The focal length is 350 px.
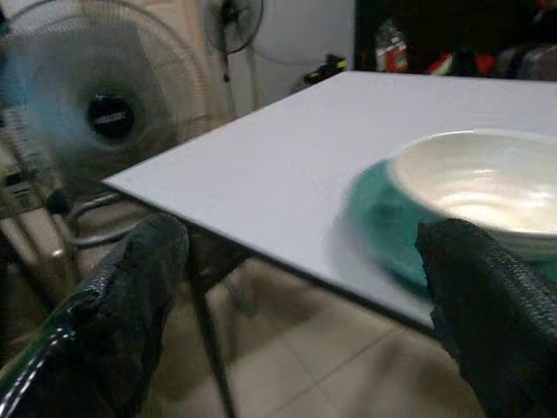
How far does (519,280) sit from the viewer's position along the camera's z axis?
0.064 metres

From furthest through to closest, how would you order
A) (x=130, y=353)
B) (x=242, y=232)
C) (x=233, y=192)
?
1. (x=233, y=192)
2. (x=242, y=232)
3. (x=130, y=353)

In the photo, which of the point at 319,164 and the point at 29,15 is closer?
the point at 319,164

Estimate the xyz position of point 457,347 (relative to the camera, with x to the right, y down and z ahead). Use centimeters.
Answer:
(4.1, 3.2, 8.1)

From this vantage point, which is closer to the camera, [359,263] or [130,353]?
[130,353]

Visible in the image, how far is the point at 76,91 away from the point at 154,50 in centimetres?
18.2

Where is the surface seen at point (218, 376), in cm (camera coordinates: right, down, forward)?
(-12.2, 35.1, 72.6)

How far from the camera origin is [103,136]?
2.509ft

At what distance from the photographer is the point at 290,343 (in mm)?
1008

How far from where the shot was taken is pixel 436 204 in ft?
0.981

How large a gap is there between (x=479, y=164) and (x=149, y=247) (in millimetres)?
309

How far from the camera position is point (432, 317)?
9.0cm

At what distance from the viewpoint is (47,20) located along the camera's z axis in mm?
680

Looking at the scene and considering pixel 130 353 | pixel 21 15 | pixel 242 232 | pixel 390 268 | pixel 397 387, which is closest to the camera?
pixel 130 353

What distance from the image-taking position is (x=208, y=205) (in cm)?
39.2

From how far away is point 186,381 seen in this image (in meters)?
0.940

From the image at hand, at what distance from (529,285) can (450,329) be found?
2.5 cm

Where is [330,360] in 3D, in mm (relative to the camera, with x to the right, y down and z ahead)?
(139, 415, 946)

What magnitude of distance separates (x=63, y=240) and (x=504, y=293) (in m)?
1.004

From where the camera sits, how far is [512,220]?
269 mm

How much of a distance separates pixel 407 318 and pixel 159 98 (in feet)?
2.418

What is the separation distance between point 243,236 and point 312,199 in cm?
8.7

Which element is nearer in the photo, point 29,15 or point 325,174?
point 325,174
